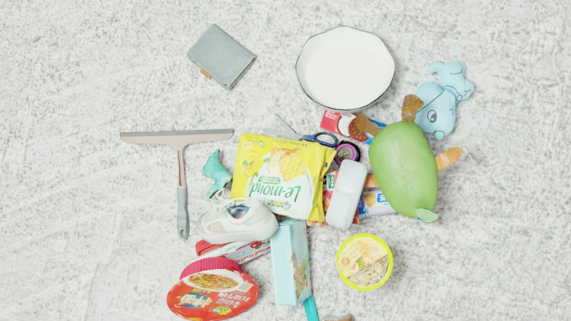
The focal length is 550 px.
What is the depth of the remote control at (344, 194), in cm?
109.0
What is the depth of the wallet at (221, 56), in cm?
123.9
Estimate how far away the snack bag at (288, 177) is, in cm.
115.6
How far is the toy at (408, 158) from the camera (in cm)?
108.0
